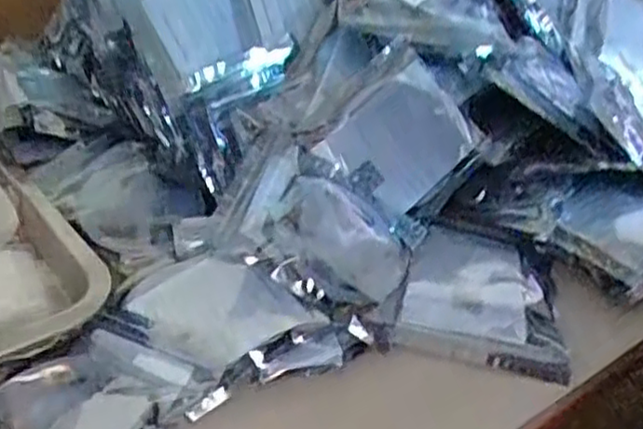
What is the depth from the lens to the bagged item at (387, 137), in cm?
57.4
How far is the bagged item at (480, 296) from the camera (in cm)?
53.3
